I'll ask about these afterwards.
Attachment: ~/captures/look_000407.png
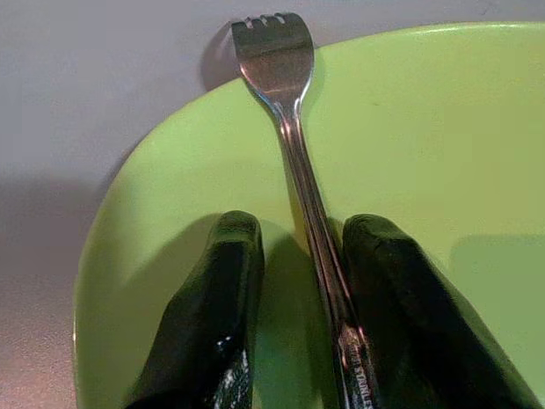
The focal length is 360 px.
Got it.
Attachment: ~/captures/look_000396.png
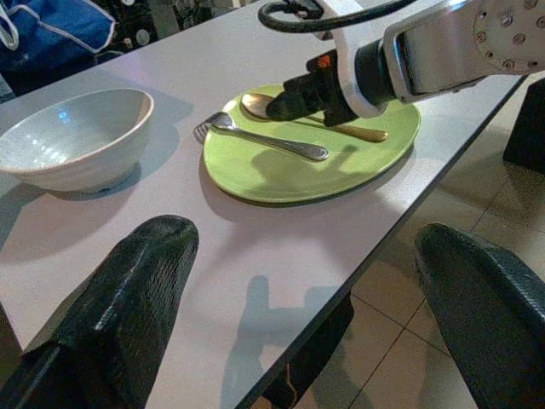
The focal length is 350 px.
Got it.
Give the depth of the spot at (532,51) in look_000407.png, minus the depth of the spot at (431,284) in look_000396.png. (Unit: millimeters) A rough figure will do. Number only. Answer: 34
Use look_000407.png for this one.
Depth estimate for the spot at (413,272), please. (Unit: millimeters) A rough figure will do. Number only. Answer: 68
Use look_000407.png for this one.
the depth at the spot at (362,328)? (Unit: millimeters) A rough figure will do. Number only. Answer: 84
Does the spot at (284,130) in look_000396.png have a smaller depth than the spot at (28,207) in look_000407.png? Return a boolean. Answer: False
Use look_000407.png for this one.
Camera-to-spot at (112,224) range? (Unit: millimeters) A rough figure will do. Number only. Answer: 106
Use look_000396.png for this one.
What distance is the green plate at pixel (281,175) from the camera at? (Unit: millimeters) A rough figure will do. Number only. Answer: 326
